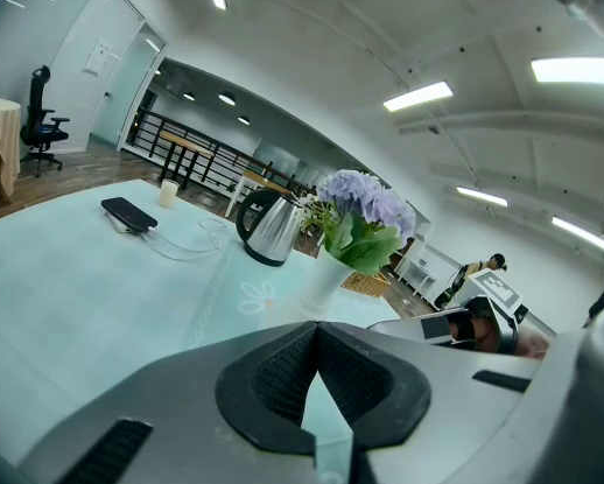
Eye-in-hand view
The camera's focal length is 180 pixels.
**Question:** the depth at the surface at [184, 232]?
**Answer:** 0.43 metres

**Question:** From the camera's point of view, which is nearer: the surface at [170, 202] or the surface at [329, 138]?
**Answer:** the surface at [170, 202]

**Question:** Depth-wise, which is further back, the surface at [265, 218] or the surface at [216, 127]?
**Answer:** the surface at [216, 127]

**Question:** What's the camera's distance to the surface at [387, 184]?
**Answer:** 3.83 metres

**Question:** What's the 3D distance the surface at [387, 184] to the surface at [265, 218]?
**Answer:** 4.17 metres

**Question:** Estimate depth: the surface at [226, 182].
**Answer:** 3.49 metres

